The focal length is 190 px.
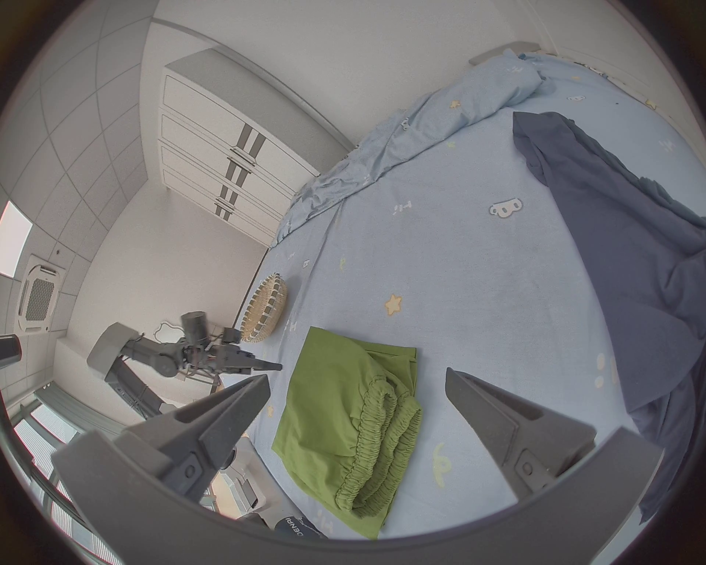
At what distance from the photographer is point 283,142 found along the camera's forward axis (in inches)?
42.26

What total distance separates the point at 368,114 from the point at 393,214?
1375mm

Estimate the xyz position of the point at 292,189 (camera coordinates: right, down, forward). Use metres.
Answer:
(-0.501, -0.787, 1.469)

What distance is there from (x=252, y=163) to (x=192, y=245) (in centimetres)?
199.6

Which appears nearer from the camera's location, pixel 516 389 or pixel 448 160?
pixel 516 389

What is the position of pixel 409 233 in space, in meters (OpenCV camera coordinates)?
(0.112, -0.099, 0.364)

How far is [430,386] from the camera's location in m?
0.21

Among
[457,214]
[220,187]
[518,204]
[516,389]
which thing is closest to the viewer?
[516,389]

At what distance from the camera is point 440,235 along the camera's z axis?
30.5cm

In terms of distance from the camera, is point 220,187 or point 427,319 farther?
point 220,187

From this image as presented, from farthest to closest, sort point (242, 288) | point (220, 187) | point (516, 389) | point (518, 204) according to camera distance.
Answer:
point (242, 288) → point (220, 187) → point (518, 204) → point (516, 389)

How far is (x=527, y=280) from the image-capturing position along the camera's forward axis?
0.18 m

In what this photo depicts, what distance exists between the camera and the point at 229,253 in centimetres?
269.4

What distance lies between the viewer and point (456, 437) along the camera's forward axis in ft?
0.51

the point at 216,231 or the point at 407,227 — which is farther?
the point at 216,231

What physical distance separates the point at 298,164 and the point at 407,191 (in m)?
1.14

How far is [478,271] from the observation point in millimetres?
229

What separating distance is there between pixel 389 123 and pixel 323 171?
0.78 m

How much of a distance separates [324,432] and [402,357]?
16.4cm

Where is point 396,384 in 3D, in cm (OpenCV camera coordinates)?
(5.5, 12.4, 21.5)

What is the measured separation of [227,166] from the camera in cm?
131.2

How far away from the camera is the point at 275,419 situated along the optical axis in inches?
15.25

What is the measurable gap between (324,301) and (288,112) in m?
1.56
